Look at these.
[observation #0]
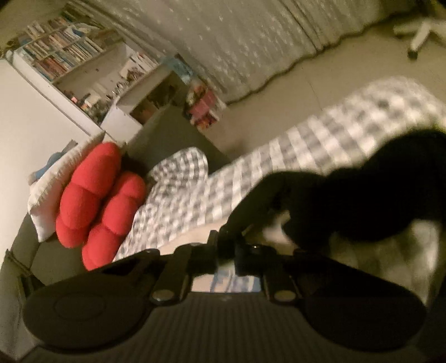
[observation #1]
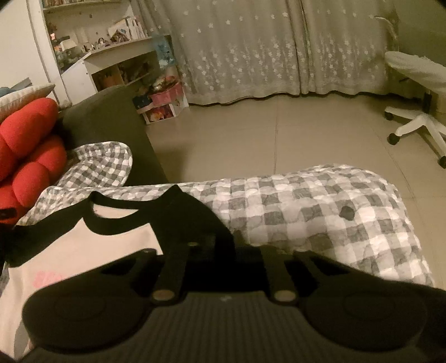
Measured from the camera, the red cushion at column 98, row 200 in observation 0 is 50.4 cm away.
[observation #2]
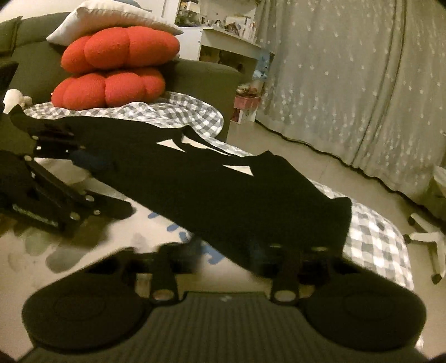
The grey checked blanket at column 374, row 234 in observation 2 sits 21.0 cm from the camera.
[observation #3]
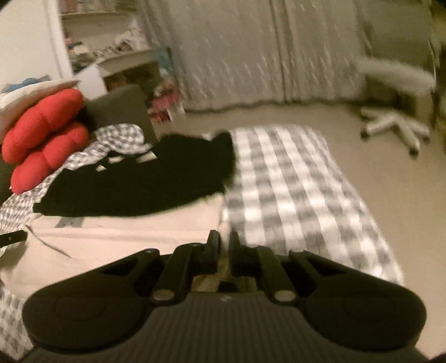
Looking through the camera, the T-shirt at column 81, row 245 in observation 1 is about 20.4 cm away.
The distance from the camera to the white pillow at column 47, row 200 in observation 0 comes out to 43.2 cm.
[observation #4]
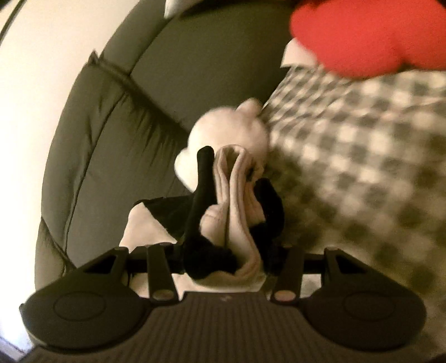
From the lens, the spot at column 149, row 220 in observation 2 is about 17.1 cm away.
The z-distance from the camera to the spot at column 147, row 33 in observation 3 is 149.3 cm.
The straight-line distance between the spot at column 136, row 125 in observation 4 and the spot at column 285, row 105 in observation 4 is 27.3 cm.
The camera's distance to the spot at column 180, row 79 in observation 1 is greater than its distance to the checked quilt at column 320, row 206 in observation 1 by 142.3 cm.
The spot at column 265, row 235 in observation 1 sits 16.9 cm from the camera.
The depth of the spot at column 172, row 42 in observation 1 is 133.6 cm.
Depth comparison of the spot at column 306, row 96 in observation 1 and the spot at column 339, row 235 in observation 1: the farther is the spot at column 306, row 96 in observation 1.
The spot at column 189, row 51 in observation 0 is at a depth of 143.5 cm.
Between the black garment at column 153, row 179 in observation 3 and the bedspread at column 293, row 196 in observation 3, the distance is 17.9 cm.
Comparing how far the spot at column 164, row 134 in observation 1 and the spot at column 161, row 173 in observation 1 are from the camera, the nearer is the spot at column 161, row 173 in observation 1.
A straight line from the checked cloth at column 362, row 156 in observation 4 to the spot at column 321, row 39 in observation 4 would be 14.2 cm long.
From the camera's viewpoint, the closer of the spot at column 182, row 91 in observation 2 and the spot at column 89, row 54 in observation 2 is the spot at column 89, row 54 in observation 2.
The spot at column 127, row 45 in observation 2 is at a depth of 38.4 cm.
